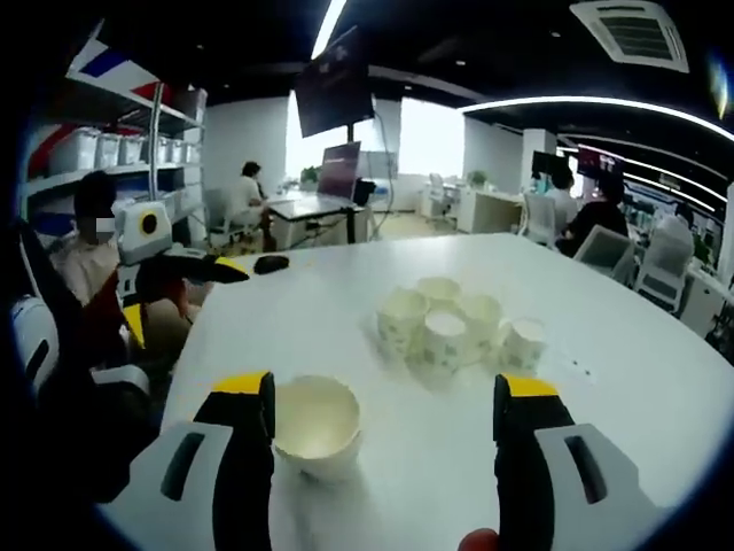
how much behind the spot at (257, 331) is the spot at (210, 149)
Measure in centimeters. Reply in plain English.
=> Looks like 293.0 centimeters.
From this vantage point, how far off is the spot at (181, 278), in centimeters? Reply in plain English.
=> About 24.1 centimeters from the camera.
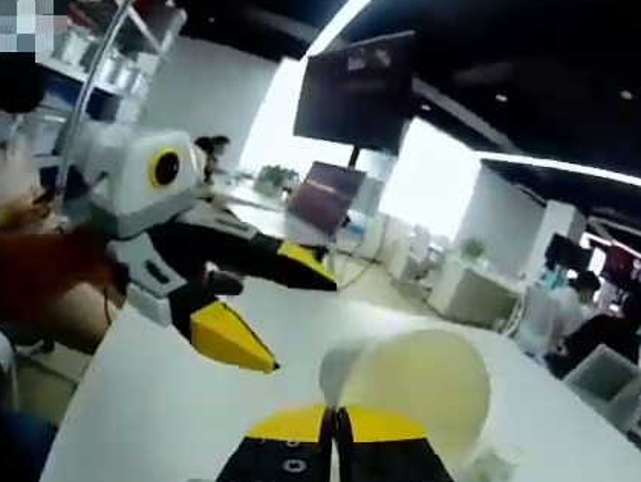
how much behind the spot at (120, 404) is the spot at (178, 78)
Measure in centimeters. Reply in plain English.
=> Looks like 371.6 centimeters.
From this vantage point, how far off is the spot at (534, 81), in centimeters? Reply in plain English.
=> About 250.8 centimeters from the camera.
